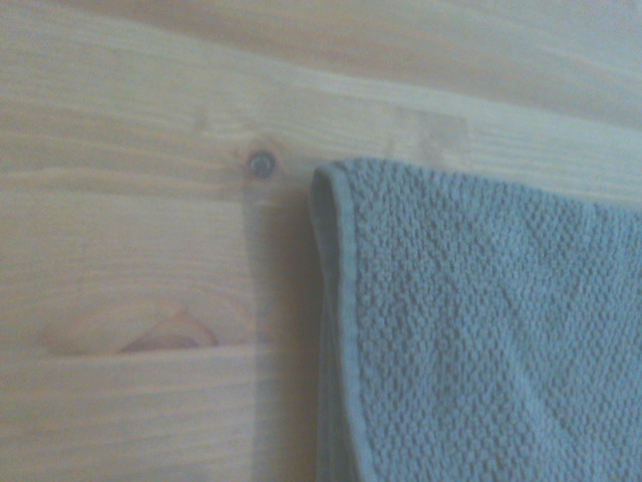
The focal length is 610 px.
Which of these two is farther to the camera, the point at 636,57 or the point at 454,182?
the point at 636,57

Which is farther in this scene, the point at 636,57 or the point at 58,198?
the point at 636,57

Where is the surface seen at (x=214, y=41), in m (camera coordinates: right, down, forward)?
(-0.037, -0.073, 0.215)

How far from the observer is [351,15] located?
0.833 feet

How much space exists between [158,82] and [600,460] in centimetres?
22.0

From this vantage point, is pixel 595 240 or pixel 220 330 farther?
pixel 595 240

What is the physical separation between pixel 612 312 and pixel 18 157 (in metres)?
0.239

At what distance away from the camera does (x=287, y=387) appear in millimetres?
200

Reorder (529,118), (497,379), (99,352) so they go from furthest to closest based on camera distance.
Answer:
(529,118), (497,379), (99,352)

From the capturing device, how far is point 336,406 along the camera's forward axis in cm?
19.0

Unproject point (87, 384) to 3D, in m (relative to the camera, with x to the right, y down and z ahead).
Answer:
(-0.064, 0.038, 0.169)

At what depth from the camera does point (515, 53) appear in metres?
0.308

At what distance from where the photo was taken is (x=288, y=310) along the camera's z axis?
207 mm

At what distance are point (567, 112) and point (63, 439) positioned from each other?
0.280 metres

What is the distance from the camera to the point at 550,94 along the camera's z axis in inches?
12.44

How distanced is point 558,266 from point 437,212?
0.069m

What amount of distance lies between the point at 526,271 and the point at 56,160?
6.90 inches

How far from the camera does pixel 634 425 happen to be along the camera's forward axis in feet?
0.854

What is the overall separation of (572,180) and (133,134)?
220mm

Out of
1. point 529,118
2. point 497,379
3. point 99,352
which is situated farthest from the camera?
point 529,118

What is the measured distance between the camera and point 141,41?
201mm

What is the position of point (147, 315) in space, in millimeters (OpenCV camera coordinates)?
(-51, 20, 181)

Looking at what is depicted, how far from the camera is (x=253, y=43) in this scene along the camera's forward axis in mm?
224
